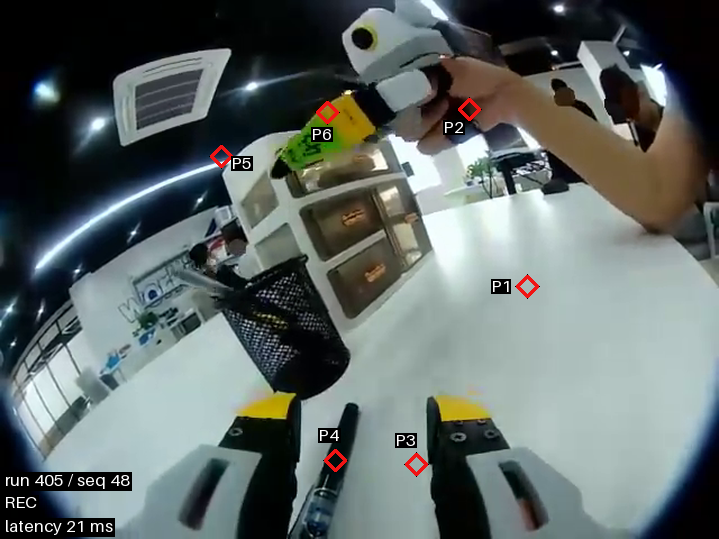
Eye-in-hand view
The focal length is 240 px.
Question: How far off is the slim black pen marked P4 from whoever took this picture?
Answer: About 10 centimetres from the camera.

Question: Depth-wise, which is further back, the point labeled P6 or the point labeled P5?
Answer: Probably the point labeled P5.

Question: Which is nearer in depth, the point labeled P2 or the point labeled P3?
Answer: The point labeled P3 is closer to the camera.

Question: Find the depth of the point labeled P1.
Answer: I'd say 17 centimetres.

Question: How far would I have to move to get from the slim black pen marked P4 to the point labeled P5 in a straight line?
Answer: Close to 395 centimetres.

